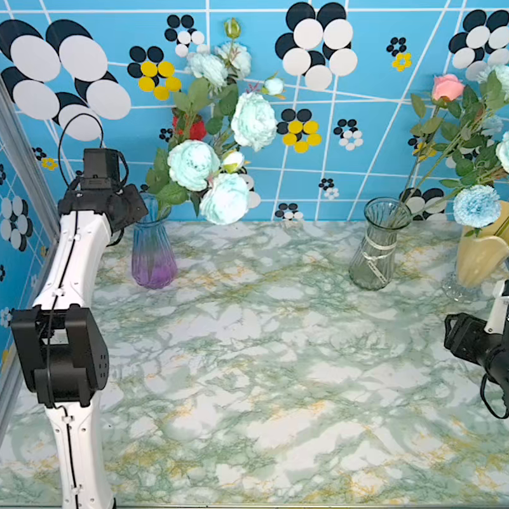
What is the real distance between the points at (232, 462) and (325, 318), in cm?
37.8
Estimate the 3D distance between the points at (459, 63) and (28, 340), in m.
0.914
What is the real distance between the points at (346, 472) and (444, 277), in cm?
53.9
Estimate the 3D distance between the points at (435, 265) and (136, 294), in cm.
73.2
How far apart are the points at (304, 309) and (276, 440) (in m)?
0.310
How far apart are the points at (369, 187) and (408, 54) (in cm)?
33.0
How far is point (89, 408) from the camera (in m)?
0.610
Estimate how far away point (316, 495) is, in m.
0.819
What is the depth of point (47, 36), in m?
0.892
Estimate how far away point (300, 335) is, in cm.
103.2
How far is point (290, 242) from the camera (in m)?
1.209
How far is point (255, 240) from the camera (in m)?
1.217
